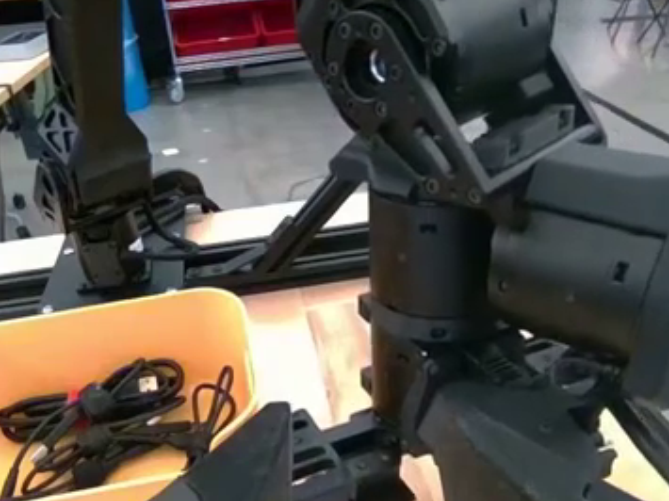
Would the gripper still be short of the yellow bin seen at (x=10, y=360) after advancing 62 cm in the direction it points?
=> No
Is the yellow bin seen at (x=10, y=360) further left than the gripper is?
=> Yes
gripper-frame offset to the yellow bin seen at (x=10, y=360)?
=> 22.3 cm to the left; 11.0 cm down; 29.2 cm forward
